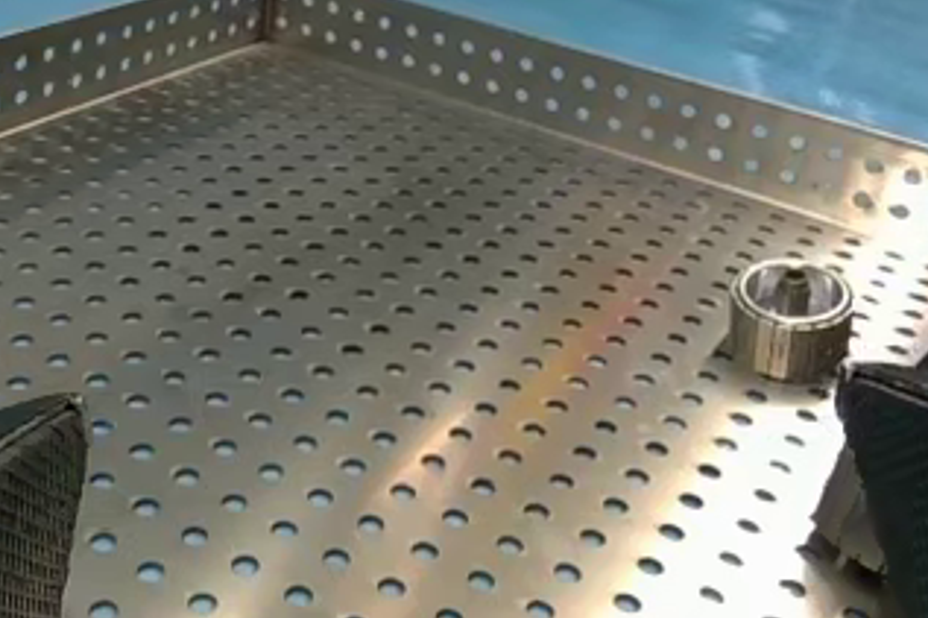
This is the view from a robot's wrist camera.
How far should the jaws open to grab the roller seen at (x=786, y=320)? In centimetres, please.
3.5 centimetres.
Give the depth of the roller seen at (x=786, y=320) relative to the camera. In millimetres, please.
332 millimetres.
